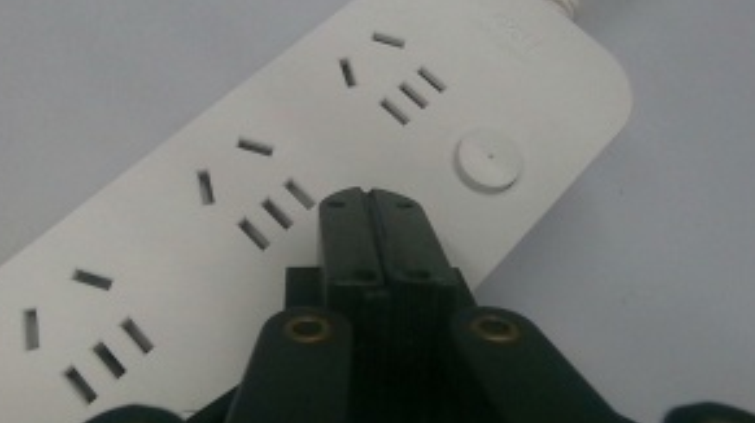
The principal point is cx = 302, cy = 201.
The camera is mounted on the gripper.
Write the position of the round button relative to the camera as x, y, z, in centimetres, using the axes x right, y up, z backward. (4.0, 1.0, -12.1)
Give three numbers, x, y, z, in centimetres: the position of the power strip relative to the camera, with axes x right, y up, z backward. (3.3, 2.3, -12.7)
